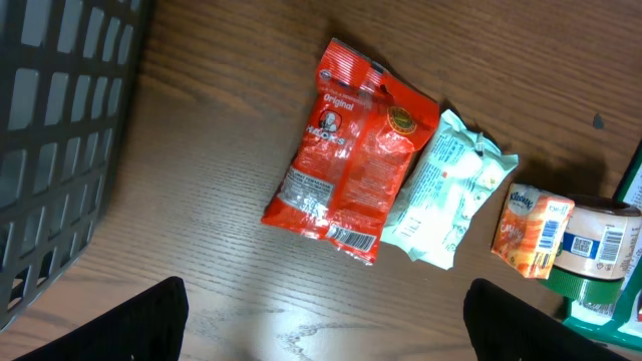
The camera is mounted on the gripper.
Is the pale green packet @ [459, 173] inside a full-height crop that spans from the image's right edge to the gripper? yes
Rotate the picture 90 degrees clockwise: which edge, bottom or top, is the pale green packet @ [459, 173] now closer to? bottom
